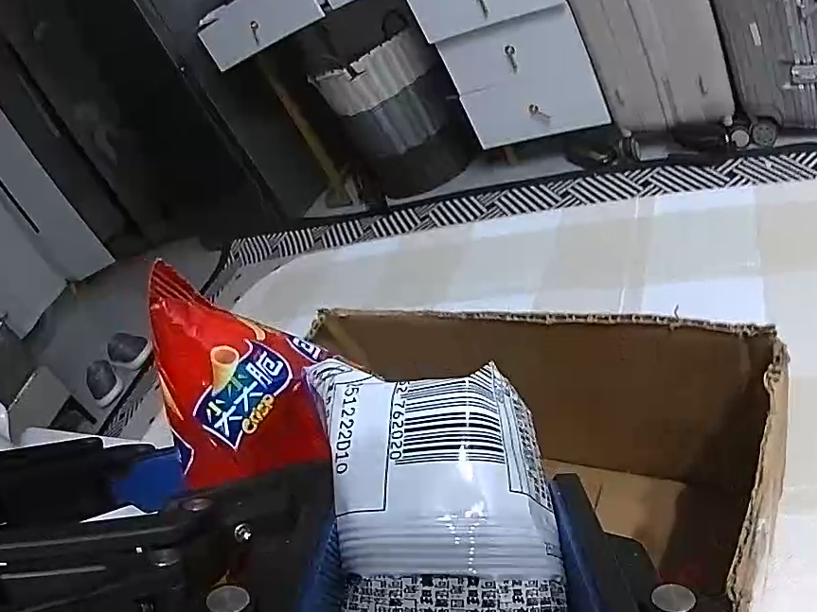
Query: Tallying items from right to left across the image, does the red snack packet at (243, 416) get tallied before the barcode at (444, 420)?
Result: no
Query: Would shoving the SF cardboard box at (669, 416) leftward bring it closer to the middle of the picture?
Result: yes
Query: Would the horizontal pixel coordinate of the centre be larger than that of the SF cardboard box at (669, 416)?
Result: no
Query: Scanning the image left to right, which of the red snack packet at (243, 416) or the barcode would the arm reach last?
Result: the barcode
